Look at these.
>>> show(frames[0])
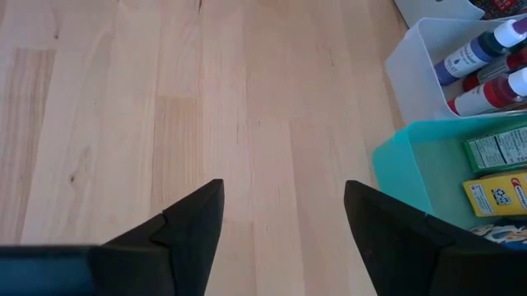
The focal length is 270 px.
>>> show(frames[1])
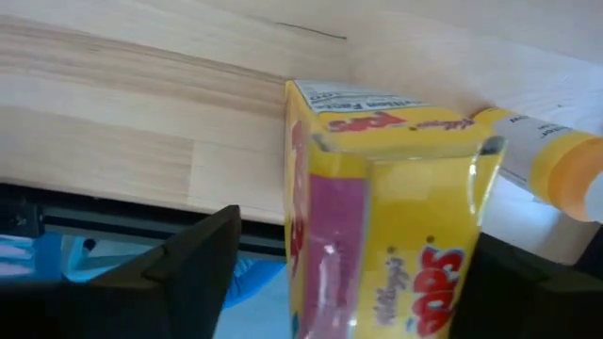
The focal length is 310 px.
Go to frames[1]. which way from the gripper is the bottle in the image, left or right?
right
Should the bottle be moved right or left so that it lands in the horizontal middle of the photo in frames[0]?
left
